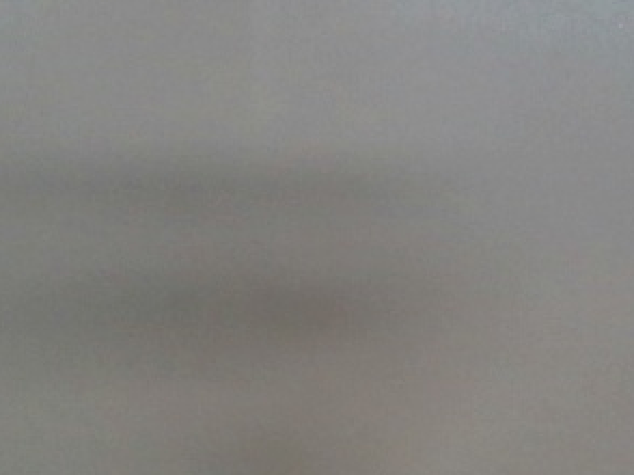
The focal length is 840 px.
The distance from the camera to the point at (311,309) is 26.2 inches.
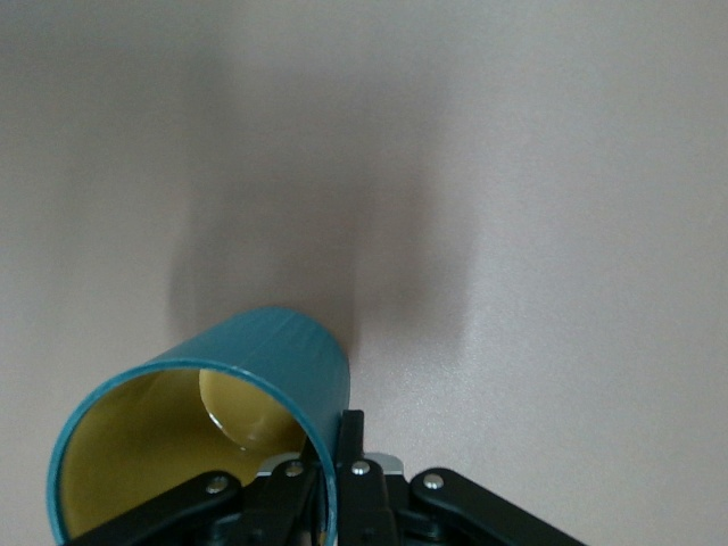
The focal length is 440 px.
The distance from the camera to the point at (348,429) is 5.7 inches.
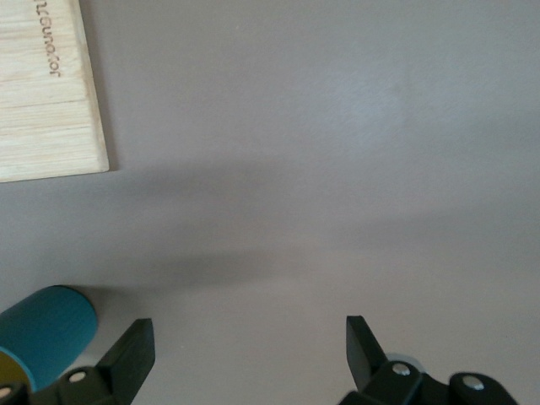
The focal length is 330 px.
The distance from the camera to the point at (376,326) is 13.4 inches.
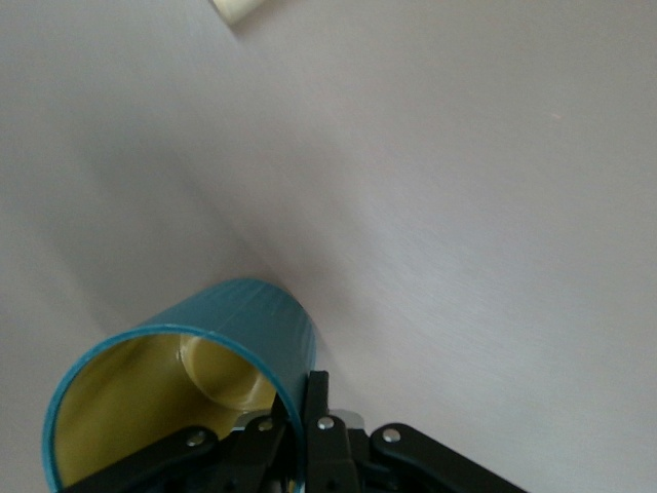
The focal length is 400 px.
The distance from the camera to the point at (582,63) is 8.1 inches.
